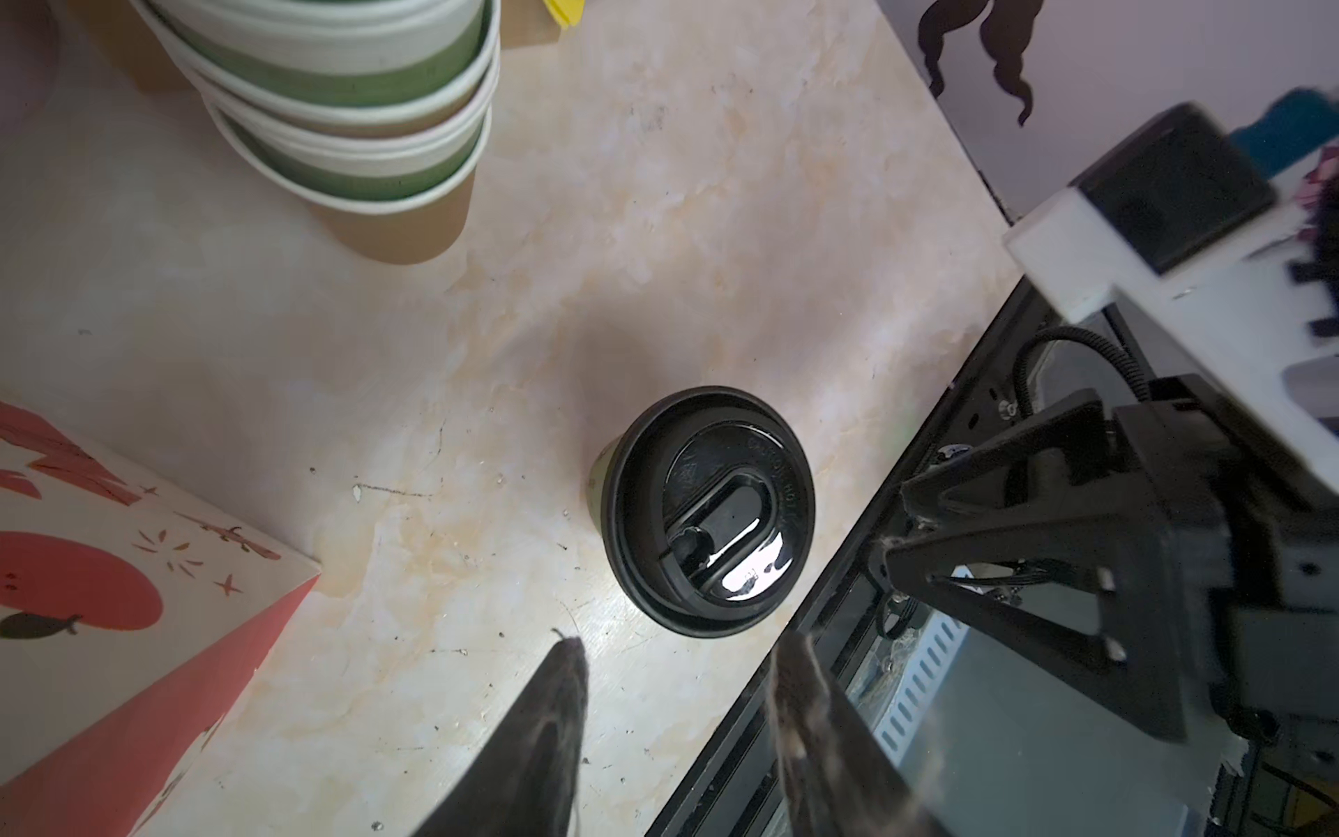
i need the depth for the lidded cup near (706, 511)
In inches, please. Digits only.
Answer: 6.4
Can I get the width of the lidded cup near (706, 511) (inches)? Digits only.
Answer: 3.3
